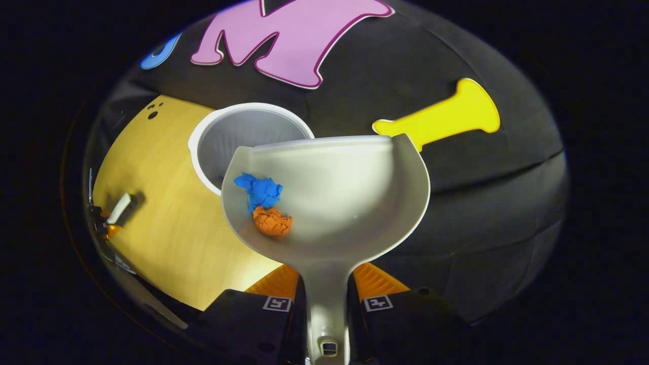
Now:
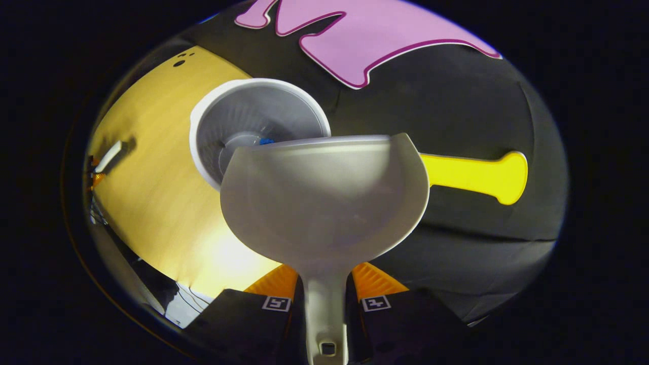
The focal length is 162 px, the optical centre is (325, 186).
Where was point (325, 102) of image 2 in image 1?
[297, 110]
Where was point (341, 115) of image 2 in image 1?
[315, 116]
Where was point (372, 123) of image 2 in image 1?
[343, 113]
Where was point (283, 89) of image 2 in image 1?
[258, 110]
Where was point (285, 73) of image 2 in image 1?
[255, 98]
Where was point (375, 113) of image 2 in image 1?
[341, 103]
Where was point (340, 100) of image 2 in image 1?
[309, 103]
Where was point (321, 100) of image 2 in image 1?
[294, 109]
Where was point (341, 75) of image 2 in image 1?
[299, 81]
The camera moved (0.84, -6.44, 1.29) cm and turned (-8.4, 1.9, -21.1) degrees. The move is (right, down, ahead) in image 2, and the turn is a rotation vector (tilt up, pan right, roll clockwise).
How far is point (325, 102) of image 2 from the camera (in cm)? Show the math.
Same point in image 1: (297, 110)
Lens distortion: too large to triangulate
Estimated depth ≈ 30.2 cm
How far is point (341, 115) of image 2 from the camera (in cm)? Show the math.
Same point in image 1: (315, 116)
Lens distortion: too large to triangulate
Estimated depth ≈ 31.2 cm
